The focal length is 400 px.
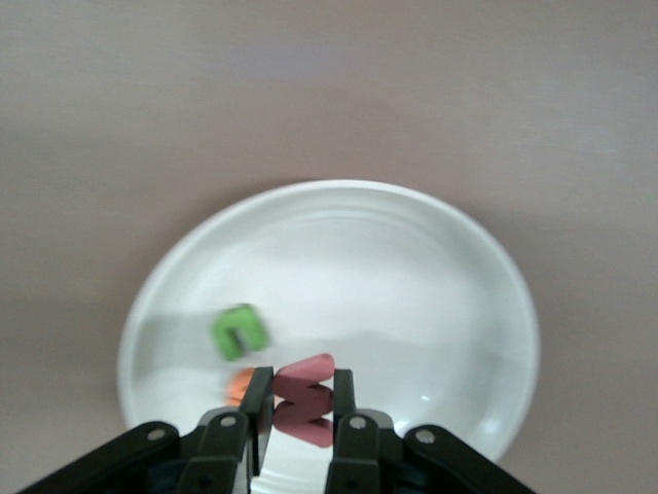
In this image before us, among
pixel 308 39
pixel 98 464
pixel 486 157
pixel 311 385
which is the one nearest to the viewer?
pixel 98 464

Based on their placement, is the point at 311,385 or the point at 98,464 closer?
the point at 98,464

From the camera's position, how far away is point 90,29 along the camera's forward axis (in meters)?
0.160

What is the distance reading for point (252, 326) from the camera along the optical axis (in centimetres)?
19.6

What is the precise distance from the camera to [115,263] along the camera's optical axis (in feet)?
0.614

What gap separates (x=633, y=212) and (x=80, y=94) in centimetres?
27.4

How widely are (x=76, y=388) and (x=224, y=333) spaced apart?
3.34 inches

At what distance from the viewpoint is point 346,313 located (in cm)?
20.3

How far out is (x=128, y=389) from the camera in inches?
7.12

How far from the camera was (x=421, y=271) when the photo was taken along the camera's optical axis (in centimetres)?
19.7

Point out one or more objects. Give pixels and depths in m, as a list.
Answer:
- cream-beige plate (473, 257): 0.186 m

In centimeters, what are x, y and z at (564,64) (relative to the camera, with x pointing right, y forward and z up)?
(10.9, 18.4, 8.6)

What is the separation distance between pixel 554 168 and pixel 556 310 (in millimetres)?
79

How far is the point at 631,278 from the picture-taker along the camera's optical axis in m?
0.220

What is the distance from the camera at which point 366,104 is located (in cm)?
18.0

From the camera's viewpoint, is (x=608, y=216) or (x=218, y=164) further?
(x=608, y=216)

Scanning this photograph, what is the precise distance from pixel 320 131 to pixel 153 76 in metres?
0.074

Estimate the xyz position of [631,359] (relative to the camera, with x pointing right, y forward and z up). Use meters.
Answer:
(0.179, 0.235, -0.066)
